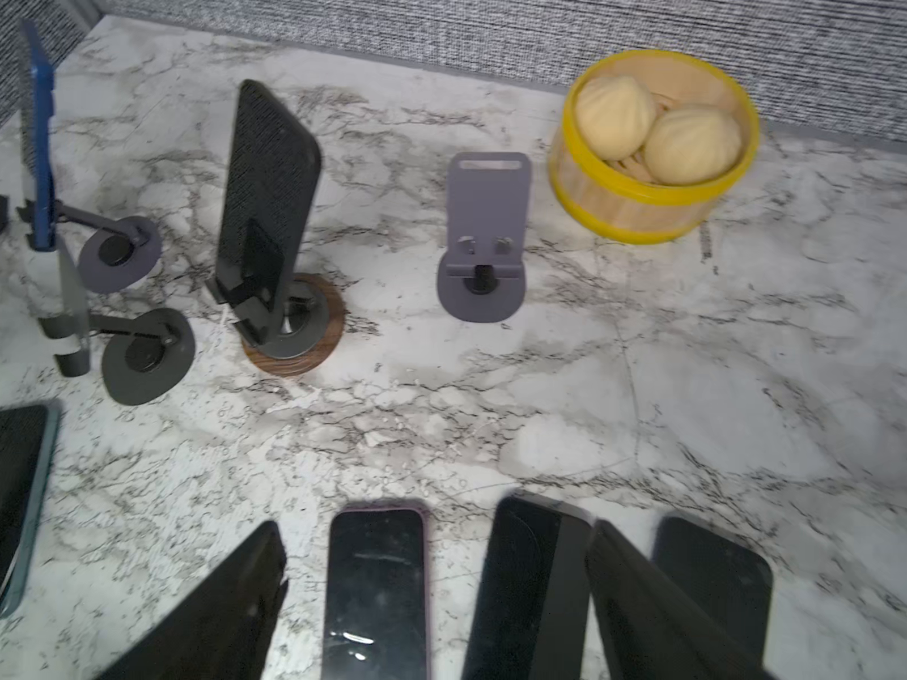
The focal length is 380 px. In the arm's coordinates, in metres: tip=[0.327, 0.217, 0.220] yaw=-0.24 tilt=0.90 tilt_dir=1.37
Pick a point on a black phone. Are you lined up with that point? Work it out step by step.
Black phone: pixel (725, 577)
Spot straight below the gripper: (456, 527)
Gap right in the picture ~ 0.182 m
Gap up in the picture ~ -0.027 m
Picture right, in the arm's axes = (cos(yaw), sin(yaw)) = (cos(-0.24), sin(-0.24)) = (0.971, -0.238)
Picture up, in the arm's axes = (-sin(yaw), cos(yaw)) = (0.238, 0.971)
Move = gap right * picture right + gap up * picture up = 0.182 * (0.971, -0.238) + (-0.027) * (0.238, 0.971) = (0.170, -0.070) m
Goal = tip + move = (0.327, 0.217) + (0.170, -0.070) = (0.497, 0.147) m
Length of the move = sqrt(0.170**2 + (-0.070)**2) = 0.184 m
Lined up (within 0.02 m)? 0.184 >= 0.02, so no
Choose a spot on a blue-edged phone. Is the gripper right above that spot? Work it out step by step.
Blue-edged phone: pixel (37, 72)
Spot straight below the gripper: (456, 527)
Gap right in the picture ~ -0.274 m
Gap up in the picture ~ 0.254 m
Picture right, in the arm's axes = (cos(yaw), sin(yaw)) = (cos(-0.24), sin(-0.24)) = (0.971, -0.238)
Picture up, in the arm's axes = (-sin(yaw), cos(yaw)) = (0.238, 0.971)
Move = gap right * picture right + gap up * picture up = -0.274 * (0.971, -0.238) + 0.254 * (0.238, 0.971) = (-0.206, 0.312) m
Goal = tip + move = (0.327, 0.217) + (-0.206, 0.312) = (0.121, 0.529) m
Length of the move = sqrt((-0.206)**2 + 0.312**2) = 0.374 m
Lined up (within 0.02 m)? 0.374 >= 0.02, so no
